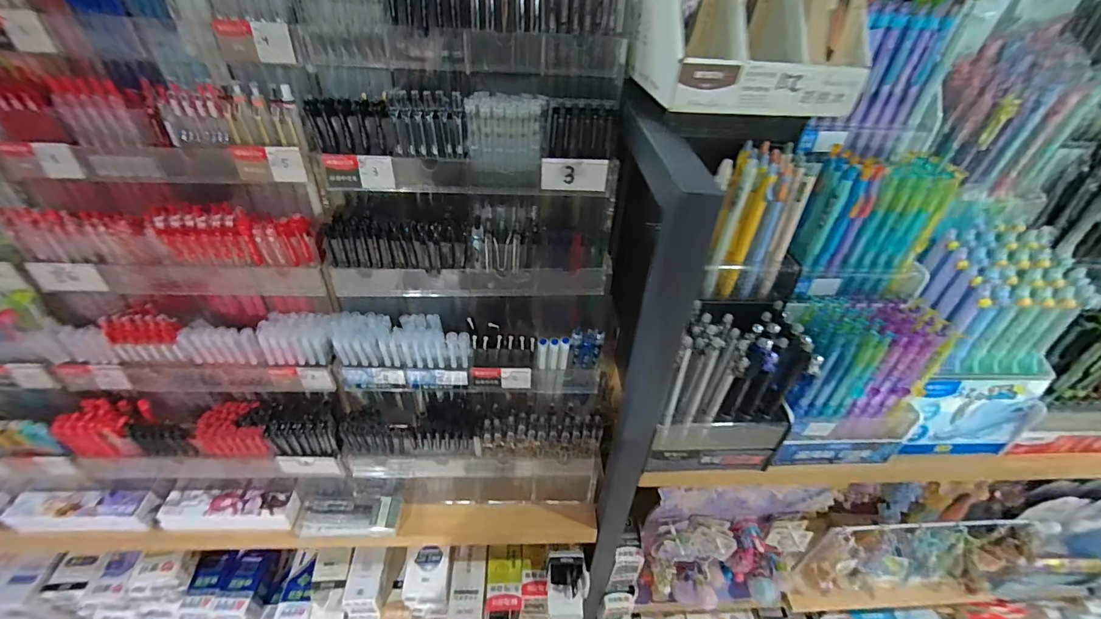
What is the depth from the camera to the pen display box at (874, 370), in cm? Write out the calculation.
Opposite edges: (771, 463), (946, 323)
True span across the view ~ 23.4 cm
Span in pixels = sqrt((946 - 771)**2 + (463 - 323)**2) = 224 px
Focal length ~ 470 px
Distance = focal length * true span / span in pixels = 470 * 23.4 / 224 = 49.1 cm
